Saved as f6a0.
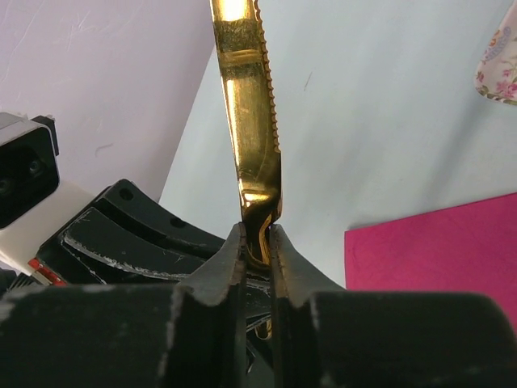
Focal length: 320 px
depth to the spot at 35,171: 0.158 m
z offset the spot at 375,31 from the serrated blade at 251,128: 0.247 m
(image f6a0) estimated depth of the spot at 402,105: 0.333 m
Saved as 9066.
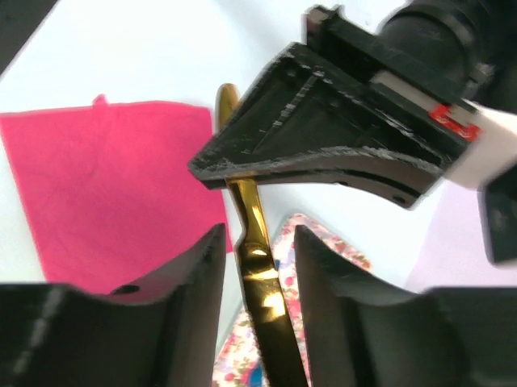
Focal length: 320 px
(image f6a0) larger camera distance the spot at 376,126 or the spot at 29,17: the spot at 29,17
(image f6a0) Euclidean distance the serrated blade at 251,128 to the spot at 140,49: 0.531 m
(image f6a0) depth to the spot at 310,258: 0.392 m
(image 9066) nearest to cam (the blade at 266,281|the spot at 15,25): the blade at 266,281
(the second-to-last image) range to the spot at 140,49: 0.545 m
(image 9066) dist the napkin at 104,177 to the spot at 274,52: 0.268 m
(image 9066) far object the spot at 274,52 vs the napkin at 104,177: the spot at 274,52
